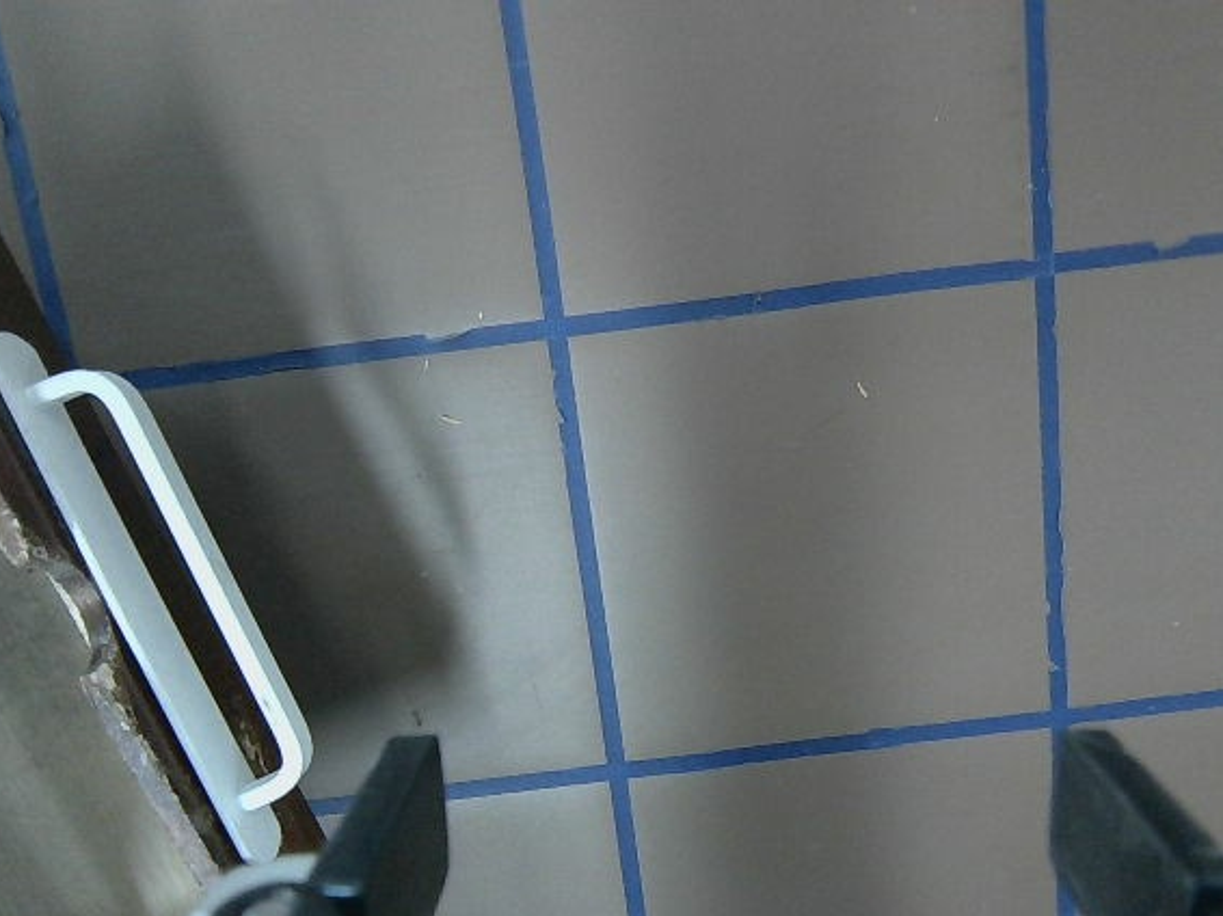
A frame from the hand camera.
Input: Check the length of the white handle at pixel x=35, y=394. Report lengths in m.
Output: 0.163 metres
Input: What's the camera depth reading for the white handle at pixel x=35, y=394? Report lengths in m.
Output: 0.337 metres
